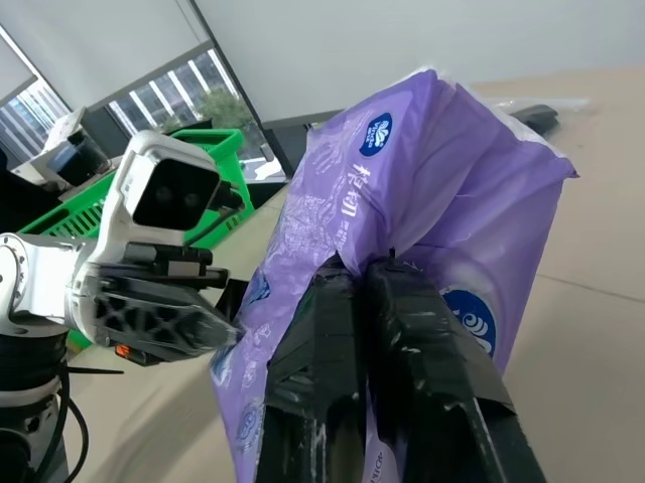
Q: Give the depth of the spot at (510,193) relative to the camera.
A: Around 0.110 meters
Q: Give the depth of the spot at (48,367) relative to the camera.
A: Around 0.282 meters
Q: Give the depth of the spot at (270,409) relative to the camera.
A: Around 0.056 meters
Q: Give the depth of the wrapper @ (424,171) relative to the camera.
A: Around 0.102 meters
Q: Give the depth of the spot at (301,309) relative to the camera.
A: Around 0.071 meters
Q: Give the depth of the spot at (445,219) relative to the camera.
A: Around 0.111 meters
